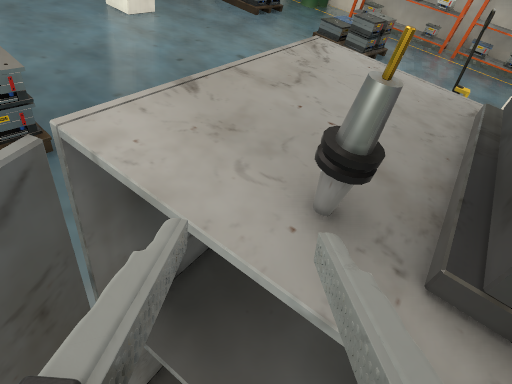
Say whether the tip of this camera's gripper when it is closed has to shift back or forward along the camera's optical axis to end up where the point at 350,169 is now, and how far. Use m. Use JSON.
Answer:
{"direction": "forward", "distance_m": 0.053}

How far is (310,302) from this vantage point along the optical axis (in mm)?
205

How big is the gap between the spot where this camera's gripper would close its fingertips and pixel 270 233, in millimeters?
75

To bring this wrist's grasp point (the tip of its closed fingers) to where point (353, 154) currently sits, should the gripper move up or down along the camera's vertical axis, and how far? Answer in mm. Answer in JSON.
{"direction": "up", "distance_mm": 50}

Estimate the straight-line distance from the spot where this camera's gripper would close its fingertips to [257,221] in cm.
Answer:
8.0

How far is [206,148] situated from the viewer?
30.1cm

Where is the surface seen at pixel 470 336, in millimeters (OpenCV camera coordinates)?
(140, 95, 211)

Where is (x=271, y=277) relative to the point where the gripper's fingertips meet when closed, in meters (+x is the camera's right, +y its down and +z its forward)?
(0.012, 0.031, 0.046)

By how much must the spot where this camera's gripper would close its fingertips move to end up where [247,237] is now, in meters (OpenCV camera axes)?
(-0.004, 0.008, 0.067)

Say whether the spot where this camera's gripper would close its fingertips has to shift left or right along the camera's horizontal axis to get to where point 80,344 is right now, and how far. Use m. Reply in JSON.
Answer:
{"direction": "left", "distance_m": 0.041}

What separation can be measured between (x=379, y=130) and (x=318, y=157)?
45mm

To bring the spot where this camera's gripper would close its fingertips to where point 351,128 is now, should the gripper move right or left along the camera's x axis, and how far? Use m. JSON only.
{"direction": "right", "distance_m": 0.065}

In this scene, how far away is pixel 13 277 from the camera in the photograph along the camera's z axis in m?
0.298

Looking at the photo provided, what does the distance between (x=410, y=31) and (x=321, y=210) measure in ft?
0.453

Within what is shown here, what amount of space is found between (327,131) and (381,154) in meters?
0.041

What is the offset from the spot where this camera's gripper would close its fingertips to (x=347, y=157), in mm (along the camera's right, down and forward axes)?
(63, -48, 47)

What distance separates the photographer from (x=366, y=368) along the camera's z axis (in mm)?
91

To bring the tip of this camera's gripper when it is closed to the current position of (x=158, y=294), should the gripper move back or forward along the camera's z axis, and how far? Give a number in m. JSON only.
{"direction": "back", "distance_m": 0.055}

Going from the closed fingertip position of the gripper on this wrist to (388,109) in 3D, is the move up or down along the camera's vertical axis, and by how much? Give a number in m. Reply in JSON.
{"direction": "up", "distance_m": 0.076}

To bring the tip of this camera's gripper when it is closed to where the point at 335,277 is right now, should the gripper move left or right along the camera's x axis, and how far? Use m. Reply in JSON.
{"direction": "right", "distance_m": 0.034}
